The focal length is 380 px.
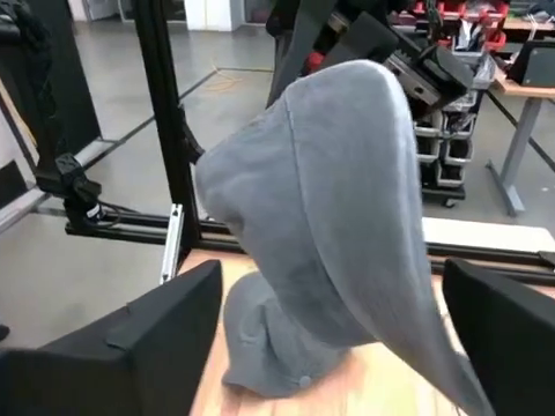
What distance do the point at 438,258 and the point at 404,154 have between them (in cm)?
66.1

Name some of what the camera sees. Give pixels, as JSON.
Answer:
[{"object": "hat", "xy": [326, 198]}]

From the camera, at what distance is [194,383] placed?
0.285ft

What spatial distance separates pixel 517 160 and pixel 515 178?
124 mm

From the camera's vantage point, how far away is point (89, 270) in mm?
1938

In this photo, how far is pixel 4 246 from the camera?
2126mm

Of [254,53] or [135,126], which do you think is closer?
[135,126]

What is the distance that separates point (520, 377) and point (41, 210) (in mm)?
2838

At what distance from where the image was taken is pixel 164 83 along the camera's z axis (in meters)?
0.584

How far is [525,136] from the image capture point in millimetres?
2277

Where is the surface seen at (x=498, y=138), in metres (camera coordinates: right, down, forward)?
(1.921, -0.606, 3.127)

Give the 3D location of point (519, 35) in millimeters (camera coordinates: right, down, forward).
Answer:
(2351, -1678, 3480)

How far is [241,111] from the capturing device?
376.1cm

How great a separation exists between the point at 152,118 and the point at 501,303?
391.5cm

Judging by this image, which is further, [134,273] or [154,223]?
[134,273]

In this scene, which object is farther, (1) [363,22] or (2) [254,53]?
(2) [254,53]

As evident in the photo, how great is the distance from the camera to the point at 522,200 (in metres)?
2.366

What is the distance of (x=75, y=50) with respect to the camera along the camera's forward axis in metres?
2.934
